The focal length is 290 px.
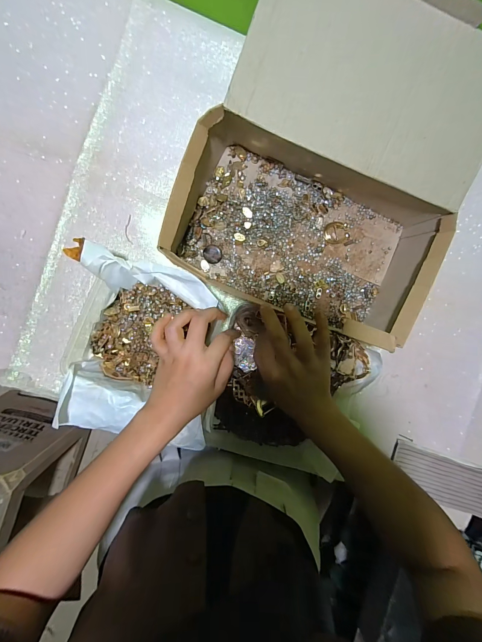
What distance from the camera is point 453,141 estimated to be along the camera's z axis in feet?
1.06

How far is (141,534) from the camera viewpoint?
0.947 feet

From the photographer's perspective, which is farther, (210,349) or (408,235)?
(408,235)

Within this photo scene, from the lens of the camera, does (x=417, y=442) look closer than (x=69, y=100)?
No

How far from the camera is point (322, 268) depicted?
445mm

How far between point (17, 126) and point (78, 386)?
0.37m

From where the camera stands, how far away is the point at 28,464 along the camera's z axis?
0.82m

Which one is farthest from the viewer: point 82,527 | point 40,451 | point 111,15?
point 40,451

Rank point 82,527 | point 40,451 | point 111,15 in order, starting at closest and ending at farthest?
point 82,527 < point 111,15 < point 40,451

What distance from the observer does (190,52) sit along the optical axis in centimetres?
40.5

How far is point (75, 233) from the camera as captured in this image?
42.1 cm

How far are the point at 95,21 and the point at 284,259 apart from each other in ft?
1.42

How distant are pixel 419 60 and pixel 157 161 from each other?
1.169 feet

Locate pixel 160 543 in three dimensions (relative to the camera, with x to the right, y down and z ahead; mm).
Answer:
(-70, 197, 273)

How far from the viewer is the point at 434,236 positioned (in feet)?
1.22

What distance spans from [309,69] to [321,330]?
302mm

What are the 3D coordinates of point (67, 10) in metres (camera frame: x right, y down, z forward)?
(-0.244, -0.442, 0.395)

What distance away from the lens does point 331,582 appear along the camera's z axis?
3.218 feet

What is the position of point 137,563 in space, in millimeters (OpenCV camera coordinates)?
(-83, 195, 251)

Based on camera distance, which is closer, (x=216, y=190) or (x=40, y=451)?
(x=216, y=190)

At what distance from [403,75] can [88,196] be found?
0.44m

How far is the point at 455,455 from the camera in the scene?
472 mm

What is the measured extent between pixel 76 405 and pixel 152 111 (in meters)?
0.42
